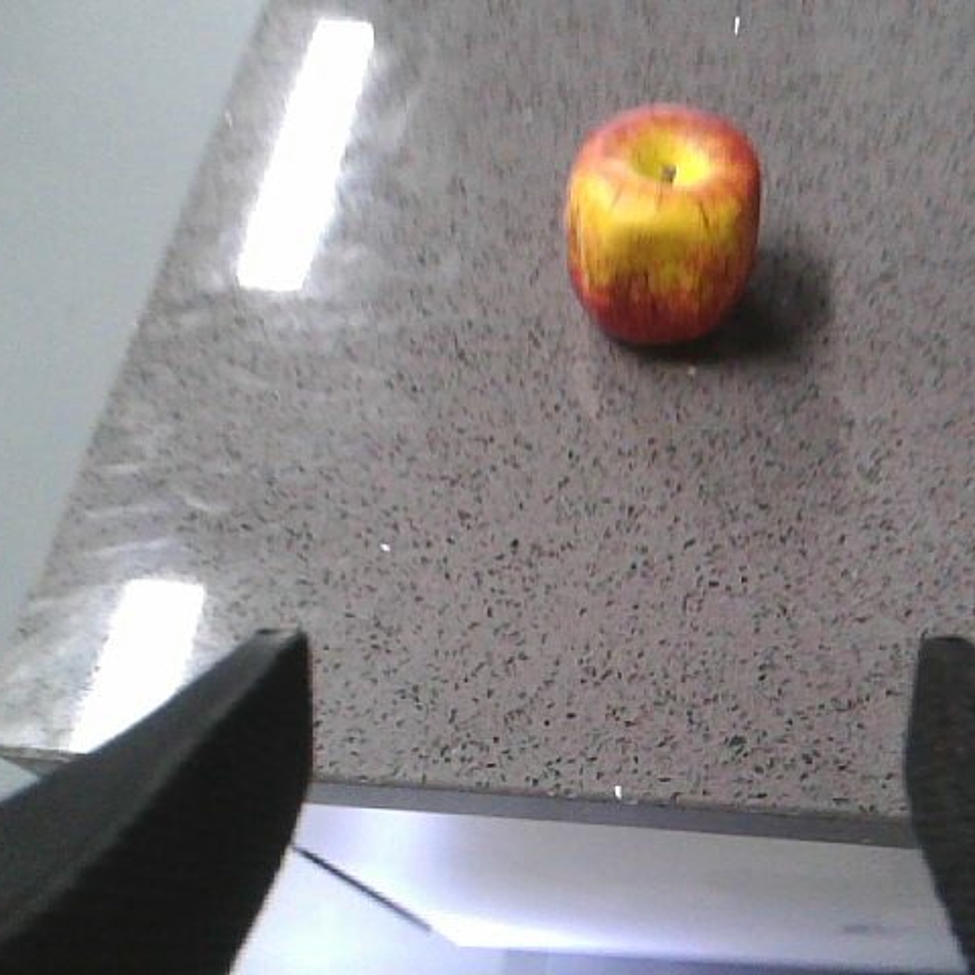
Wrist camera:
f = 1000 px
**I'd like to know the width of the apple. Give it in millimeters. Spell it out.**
sixty-two millimetres

